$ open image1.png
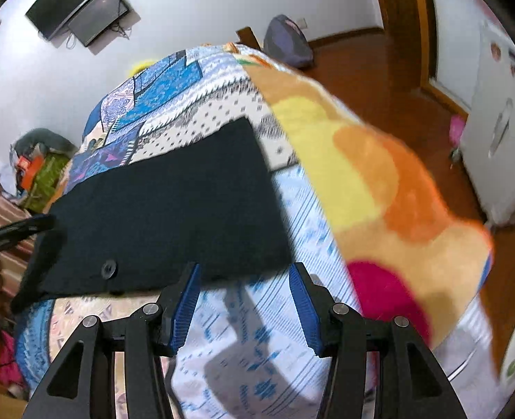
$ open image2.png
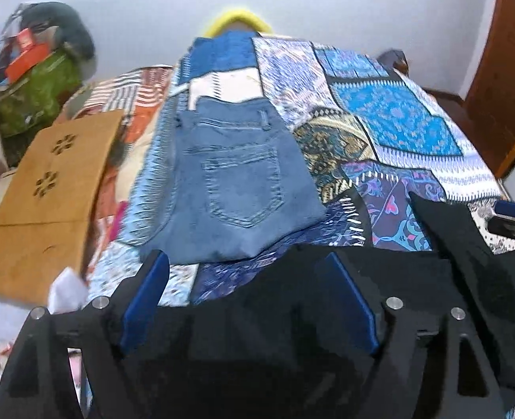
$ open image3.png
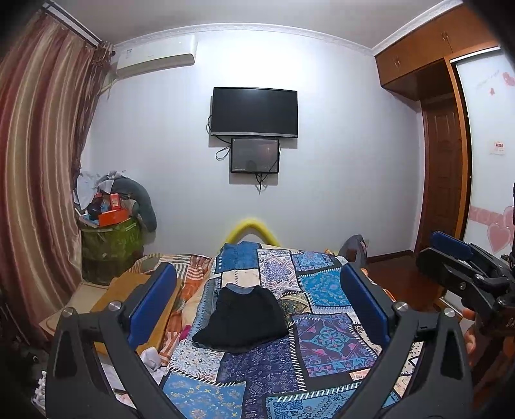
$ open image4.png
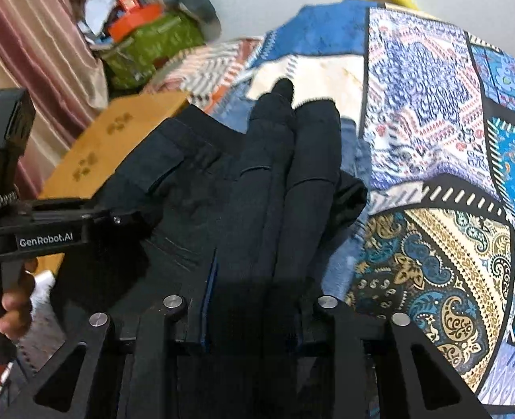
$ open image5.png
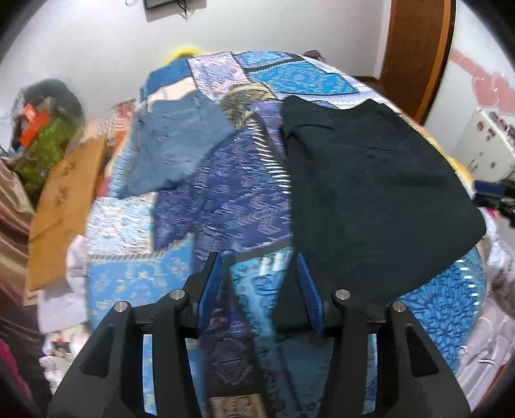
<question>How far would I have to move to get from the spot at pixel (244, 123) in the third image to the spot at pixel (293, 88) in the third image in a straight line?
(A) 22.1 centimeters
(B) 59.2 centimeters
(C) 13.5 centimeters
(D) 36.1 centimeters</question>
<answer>B</answer>
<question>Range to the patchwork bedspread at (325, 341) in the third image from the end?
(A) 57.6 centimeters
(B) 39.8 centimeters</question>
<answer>B</answer>
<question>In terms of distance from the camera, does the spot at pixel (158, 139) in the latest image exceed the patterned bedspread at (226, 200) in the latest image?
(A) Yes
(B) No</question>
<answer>A</answer>
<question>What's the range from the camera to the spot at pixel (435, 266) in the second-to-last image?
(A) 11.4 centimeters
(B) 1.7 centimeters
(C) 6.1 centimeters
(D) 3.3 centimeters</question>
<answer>A</answer>
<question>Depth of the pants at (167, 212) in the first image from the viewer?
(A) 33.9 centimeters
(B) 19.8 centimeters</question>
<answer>B</answer>
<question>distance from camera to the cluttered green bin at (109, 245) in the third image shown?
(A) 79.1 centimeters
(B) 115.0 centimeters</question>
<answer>B</answer>
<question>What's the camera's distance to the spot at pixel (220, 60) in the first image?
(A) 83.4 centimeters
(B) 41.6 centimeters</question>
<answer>B</answer>
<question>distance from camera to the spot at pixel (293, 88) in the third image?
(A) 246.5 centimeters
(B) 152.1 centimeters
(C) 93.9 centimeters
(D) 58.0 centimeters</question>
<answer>B</answer>
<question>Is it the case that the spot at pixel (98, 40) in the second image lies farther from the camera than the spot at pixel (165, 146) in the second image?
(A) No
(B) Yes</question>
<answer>B</answer>
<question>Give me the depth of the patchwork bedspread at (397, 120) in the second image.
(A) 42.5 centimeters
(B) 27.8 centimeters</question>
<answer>A</answer>
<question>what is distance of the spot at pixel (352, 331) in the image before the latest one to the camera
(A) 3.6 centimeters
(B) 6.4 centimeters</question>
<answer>B</answer>
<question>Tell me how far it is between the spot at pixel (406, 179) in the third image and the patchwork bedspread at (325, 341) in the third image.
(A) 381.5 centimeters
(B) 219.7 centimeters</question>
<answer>B</answer>
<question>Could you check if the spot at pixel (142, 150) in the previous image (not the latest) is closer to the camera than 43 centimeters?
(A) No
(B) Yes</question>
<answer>B</answer>
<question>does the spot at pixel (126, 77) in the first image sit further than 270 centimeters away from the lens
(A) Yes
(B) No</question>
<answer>B</answer>
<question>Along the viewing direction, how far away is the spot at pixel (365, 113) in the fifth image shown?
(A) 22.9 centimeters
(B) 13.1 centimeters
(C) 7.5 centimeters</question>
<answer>A</answer>
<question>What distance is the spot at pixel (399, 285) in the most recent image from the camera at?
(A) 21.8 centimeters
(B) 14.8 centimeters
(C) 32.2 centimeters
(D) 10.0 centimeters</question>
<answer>D</answer>
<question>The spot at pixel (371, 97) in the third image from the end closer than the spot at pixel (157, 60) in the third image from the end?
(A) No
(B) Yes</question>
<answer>A</answer>
